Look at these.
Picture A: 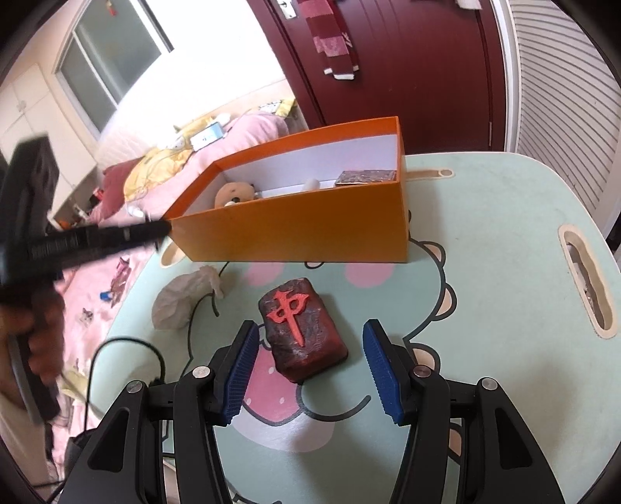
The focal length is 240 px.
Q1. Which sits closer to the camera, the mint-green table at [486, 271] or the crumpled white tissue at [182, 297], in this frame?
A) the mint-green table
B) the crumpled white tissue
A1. A

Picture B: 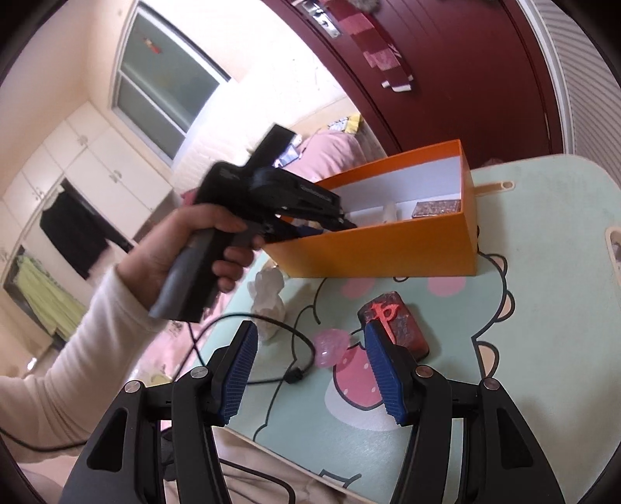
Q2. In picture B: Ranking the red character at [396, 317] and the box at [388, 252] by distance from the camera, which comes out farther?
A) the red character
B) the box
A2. B

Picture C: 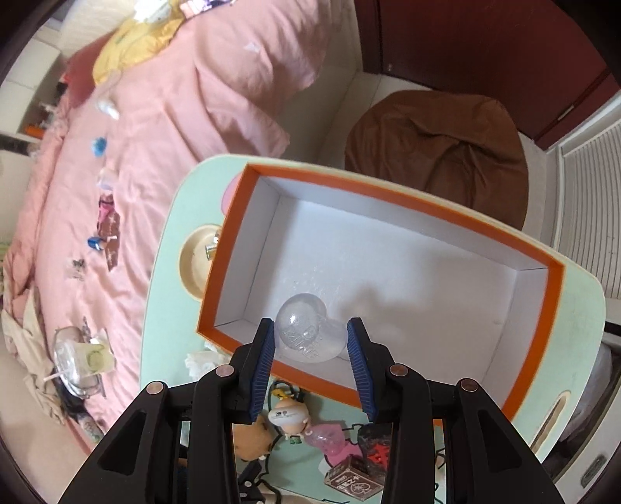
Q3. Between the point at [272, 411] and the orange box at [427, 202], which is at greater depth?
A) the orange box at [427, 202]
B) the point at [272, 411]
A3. B

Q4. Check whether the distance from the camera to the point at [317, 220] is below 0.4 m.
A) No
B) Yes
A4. B

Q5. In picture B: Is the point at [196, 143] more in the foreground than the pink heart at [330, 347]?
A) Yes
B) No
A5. B

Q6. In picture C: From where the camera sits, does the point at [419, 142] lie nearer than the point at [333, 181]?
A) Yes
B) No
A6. B

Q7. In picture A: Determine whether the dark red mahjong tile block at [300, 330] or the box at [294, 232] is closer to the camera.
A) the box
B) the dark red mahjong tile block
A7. B

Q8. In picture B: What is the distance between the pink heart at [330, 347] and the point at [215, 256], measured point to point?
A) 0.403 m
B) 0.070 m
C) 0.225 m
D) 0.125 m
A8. D

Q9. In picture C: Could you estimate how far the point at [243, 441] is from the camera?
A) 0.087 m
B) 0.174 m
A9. B

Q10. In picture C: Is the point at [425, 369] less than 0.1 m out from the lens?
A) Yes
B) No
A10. B

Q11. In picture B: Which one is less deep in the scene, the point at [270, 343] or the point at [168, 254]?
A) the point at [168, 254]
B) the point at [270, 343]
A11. A

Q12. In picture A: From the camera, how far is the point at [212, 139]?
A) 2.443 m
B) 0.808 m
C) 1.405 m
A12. B

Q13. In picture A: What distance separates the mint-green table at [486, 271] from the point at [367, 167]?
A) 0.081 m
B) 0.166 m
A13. B

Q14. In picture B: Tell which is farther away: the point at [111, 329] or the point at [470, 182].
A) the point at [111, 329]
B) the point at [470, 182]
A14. B

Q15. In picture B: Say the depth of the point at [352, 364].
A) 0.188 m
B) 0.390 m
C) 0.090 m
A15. A

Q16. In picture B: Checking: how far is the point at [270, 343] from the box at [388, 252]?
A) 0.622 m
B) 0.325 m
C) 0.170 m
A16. C

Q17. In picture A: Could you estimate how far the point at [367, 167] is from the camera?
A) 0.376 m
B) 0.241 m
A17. B

